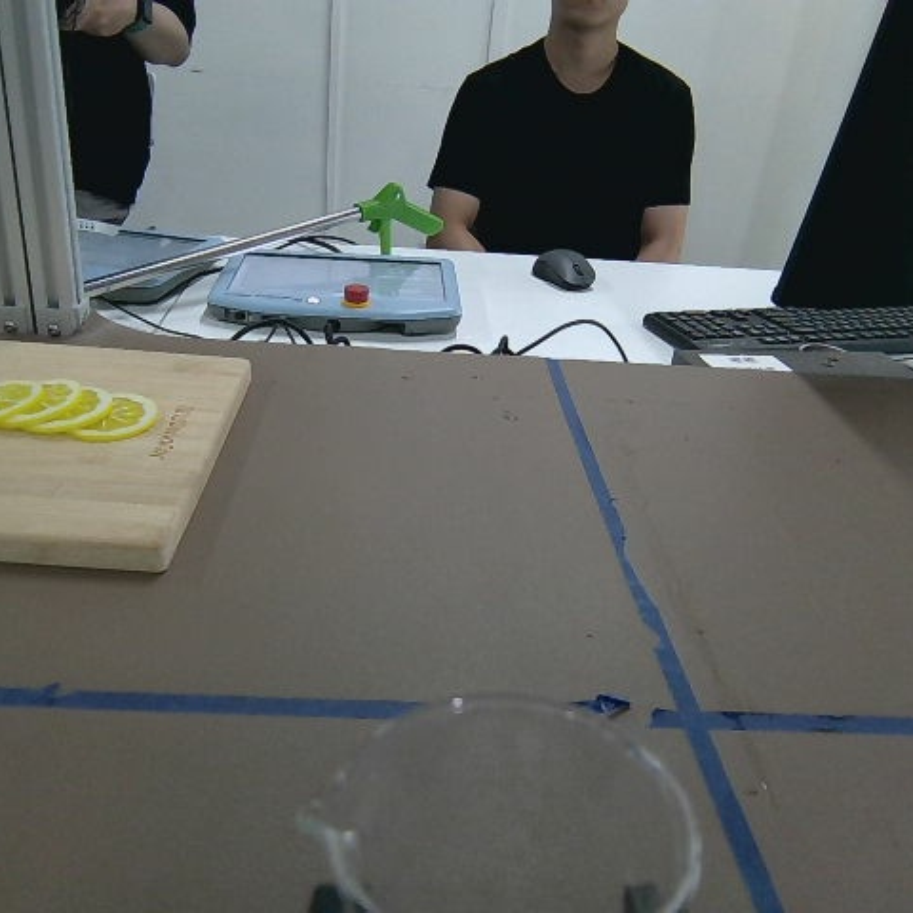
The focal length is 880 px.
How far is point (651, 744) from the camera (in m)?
0.356
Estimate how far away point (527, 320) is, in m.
1.093
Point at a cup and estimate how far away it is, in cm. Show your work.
Location: (503, 803)
Endpoints: (310, 804), (687, 804)
Size in pixels = 687 - 310 = 377 px
Physical size ~ 13.9 cm
Distance = focal length * physical size / size in pixels = 880 * 13.9 / 377 = 32.4 cm
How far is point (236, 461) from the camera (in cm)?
53.4
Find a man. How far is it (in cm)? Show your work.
Location: (565, 151)
Endpoints: (449, 119), (692, 134)
Size in pixels = sqrt((692 - 449)**2 + (134 - 119)**2) = 243 px
Physical size ~ 44.5 cm
Distance = focal length * physical size / size in pixels = 880 * 44.5 / 243 = 161.2 cm
